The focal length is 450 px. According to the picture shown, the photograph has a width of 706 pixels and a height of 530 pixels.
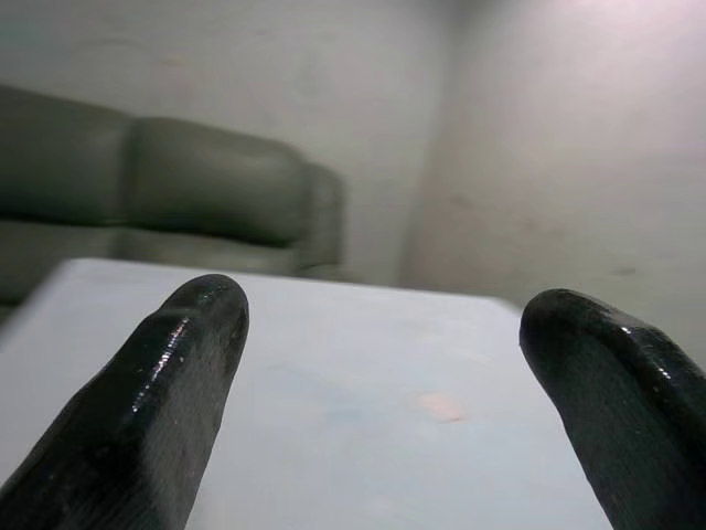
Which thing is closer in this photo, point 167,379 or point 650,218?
point 167,379

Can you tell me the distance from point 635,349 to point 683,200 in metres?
0.97

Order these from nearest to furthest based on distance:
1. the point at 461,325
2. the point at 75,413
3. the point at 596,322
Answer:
1. the point at 75,413
2. the point at 596,322
3. the point at 461,325

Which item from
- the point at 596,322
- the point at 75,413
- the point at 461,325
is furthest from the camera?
the point at 461,325

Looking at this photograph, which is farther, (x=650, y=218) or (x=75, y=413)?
(x=650, y=218)

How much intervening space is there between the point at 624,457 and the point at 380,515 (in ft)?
0.85

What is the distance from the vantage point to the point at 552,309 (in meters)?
0.09

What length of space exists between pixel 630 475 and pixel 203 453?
70mm

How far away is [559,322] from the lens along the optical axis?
0.291ft

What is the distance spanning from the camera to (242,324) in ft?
0.32

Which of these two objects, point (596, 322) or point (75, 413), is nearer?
point (75, 413)

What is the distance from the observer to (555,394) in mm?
92

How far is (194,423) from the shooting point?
7.3cm

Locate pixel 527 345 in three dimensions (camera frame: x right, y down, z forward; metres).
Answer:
(0.037, 0.019, 0.101)

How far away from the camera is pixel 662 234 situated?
880mm

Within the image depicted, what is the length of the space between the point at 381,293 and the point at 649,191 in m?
0.58

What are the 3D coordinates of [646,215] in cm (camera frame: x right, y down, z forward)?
(57.7, -9.0, 91.1)

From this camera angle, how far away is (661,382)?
64 mm

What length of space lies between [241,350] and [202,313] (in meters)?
0.03

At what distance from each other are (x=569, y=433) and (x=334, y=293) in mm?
778

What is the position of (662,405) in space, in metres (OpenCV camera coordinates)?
(0.042, 0.020, 0.062)

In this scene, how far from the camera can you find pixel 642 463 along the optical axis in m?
0.07

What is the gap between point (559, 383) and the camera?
89 mm
